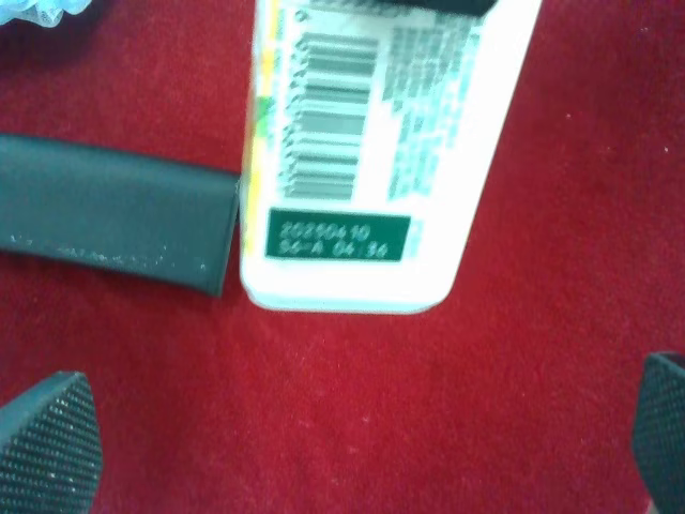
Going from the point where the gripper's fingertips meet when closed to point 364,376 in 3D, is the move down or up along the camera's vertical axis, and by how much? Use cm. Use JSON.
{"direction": "down", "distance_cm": 3.8}

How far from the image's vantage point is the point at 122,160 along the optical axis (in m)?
0.366

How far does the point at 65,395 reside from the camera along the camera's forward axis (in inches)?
4.51

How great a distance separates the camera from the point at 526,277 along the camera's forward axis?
36.2cm

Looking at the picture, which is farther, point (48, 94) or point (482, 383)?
point (48, 94)

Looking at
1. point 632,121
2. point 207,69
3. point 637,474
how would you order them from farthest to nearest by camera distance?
point 207,69 > point 632,121 > point 637,474

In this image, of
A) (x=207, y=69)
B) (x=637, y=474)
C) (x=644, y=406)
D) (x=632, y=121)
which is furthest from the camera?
(x=207, y=69)

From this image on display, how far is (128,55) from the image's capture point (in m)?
0.416

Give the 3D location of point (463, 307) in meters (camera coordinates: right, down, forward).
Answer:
(0.066, 0.028, 0.364)

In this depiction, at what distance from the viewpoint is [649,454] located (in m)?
0.110

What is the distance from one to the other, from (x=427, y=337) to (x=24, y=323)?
0.797 feet

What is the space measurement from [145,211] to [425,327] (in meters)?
0.168

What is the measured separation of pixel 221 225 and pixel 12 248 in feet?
0.424

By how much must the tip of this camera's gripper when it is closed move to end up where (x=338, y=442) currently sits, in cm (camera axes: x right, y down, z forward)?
(-0.8, 7.4, 24.2)

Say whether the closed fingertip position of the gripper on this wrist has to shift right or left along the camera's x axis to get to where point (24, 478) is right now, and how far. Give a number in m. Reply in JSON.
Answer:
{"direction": "left", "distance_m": 0.054}

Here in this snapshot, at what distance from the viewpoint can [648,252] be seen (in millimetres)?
355

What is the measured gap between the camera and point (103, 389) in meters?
0.386

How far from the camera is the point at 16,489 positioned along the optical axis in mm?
102

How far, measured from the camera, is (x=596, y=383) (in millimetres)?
349

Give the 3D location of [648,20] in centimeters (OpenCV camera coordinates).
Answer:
(17.1, -13.5, 37.4)

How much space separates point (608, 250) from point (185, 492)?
0.270 meters

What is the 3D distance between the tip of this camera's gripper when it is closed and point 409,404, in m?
0.248

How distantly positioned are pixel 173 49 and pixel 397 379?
0.246m

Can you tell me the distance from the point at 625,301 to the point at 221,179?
0.745ft

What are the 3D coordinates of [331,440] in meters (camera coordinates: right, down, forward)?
(-0.008, 0.101, 0.363)

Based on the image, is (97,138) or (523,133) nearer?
(523,133)
